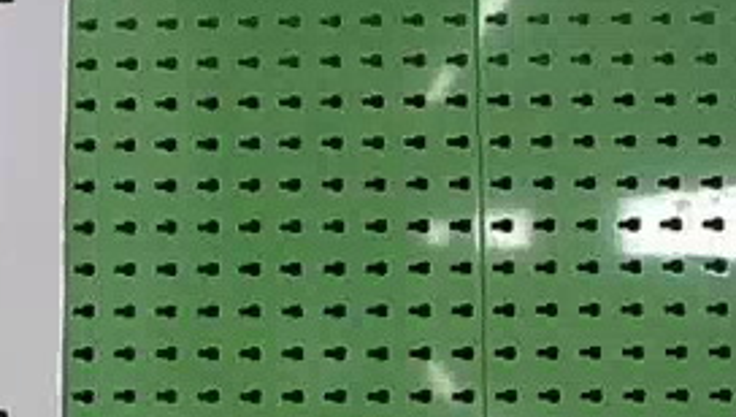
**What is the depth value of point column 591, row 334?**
72.8 centimeters

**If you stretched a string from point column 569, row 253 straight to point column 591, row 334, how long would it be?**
9.8 centimeters

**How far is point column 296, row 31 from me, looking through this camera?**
70.6 centimeters

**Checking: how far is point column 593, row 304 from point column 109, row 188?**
59.3 centimeters

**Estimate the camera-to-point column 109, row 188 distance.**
66.8 centimeters

